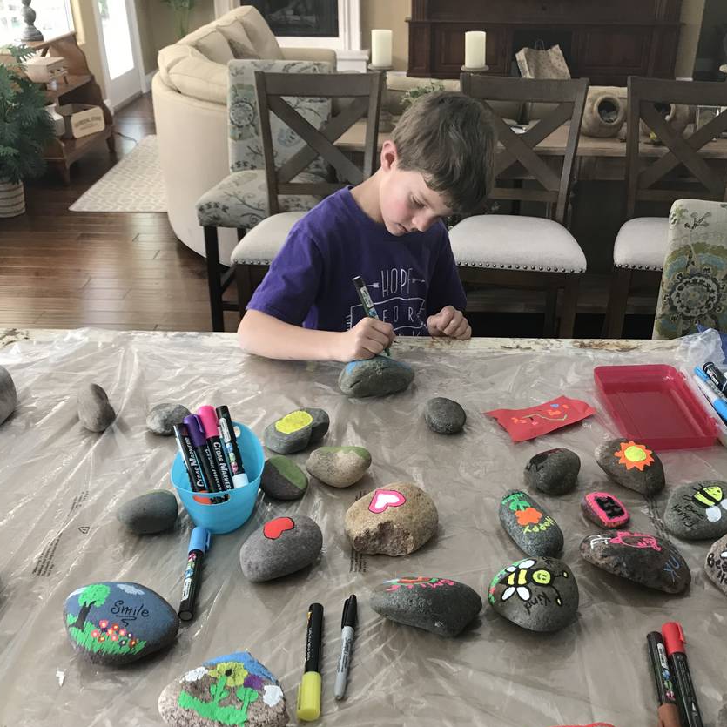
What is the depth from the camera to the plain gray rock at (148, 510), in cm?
85.2
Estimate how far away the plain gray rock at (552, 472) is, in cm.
95.0
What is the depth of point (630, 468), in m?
0.95
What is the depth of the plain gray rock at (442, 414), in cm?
104.9
